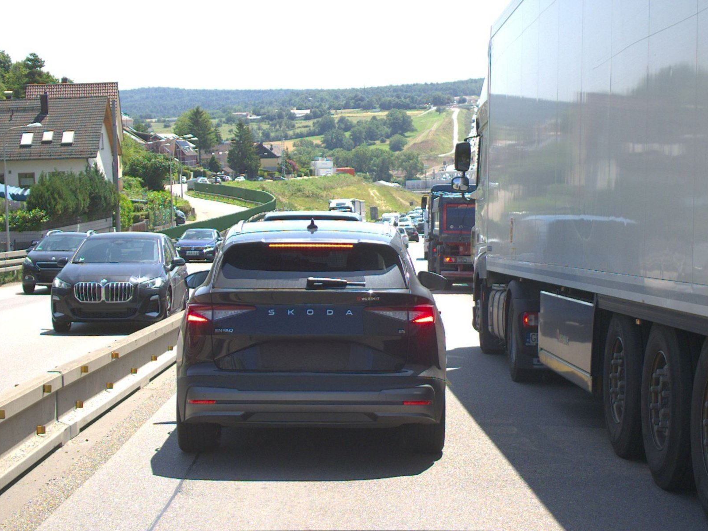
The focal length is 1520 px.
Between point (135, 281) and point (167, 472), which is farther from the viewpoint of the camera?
point (135, 281)

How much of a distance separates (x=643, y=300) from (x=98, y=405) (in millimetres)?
4430

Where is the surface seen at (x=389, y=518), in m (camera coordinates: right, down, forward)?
(0.19, 1.37, 8.24)

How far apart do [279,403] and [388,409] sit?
0.67 meters

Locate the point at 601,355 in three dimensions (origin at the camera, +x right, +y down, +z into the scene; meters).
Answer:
(1.85, 0.67, 11.33)

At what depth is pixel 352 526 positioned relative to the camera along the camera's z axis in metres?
7.98

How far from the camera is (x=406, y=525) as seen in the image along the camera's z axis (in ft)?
26.5

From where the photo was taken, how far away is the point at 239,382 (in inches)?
371

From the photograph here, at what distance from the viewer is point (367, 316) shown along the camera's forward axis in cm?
937

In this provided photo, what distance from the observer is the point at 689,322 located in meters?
8.33

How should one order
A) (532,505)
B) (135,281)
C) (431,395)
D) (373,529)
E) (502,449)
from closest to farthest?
(373,529) → (532,505) → (431,395) → (502,449) → (135,281)

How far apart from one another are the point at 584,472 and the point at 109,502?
10.2 feet

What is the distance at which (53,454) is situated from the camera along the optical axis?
9940 mm

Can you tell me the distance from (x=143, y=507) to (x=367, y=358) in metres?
1.71

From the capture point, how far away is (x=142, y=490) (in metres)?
9.10

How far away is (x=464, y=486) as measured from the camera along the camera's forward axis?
924cm

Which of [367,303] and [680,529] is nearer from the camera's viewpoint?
[680,529]

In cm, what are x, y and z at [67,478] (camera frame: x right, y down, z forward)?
(-180, 133, 955)

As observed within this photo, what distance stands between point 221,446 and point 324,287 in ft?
4.18

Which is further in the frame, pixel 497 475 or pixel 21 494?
pixel 497 475

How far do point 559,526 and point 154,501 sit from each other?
2.33m

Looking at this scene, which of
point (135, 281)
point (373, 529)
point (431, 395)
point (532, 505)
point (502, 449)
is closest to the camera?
point (373, 529)

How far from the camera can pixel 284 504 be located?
341 inches
